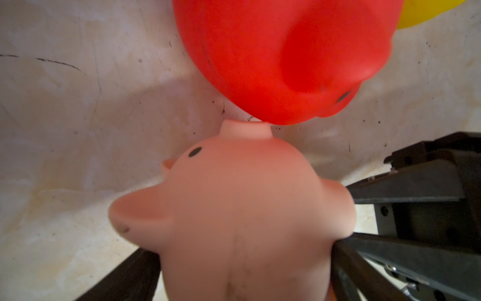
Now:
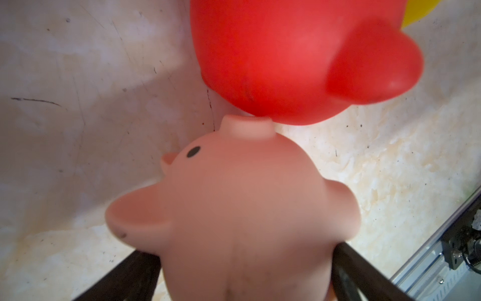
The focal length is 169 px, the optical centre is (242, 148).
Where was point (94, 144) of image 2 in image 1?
[107, 111]
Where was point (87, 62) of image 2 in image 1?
[106, 30]
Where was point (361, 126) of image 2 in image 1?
[379, 122]
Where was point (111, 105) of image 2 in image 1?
[126, 74]
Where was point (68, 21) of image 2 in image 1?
out of view
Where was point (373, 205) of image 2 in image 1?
hidden
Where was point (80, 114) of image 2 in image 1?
[97, 80]
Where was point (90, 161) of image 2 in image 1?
[103, 127]
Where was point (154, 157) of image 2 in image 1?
[162, 130]
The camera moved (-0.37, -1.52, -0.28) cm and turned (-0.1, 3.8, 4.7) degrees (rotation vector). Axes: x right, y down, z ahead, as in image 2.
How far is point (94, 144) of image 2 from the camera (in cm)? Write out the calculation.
Same point in image 1: (107, 111)
Lens distortion: small
Corrected for the turn = (107, 111) rotated by (0.1, -3.8, -4.7) degrees = (85, 121)
Shift in y = 121 − 144 = -23 px
Pixels from centre = 121 − 148 = -27 px
Depth = (focal length × move down − pixels from centre × move ahead) / shift = (169 × (-1.52) − (-27) × (-0.28)) / (-23) = (-256.88 − 7.56) / (-23) = -264.44 / (-23) = 11.5 cm
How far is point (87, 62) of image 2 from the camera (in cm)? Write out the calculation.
Same point in image 1: (106, 30)
Lens distortion: small, but non-square pixels can throw off triangulation
Depth ≈ 11.7 cm
